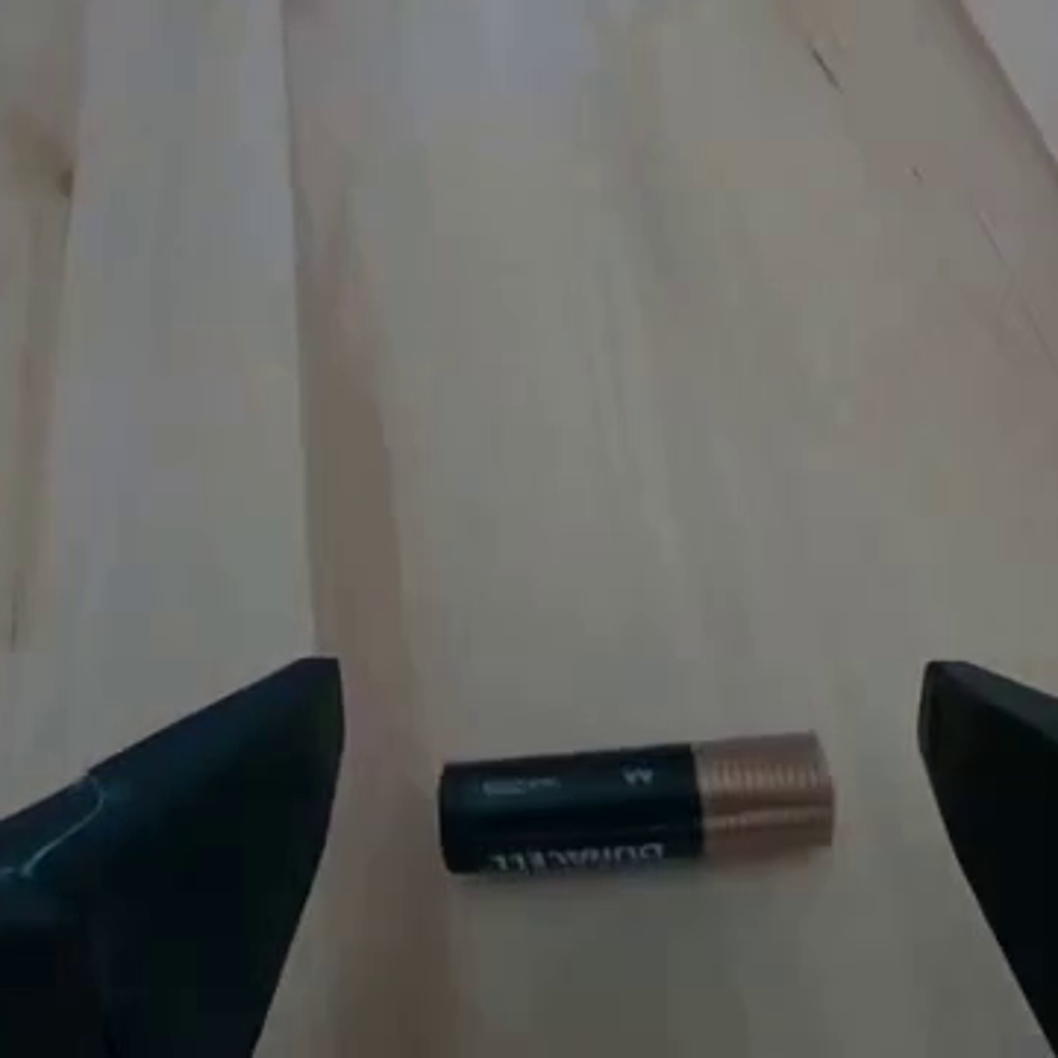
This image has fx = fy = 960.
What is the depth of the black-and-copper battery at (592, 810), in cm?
11.9
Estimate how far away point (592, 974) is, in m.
0.120
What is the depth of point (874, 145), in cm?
17.6
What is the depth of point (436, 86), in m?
0.197
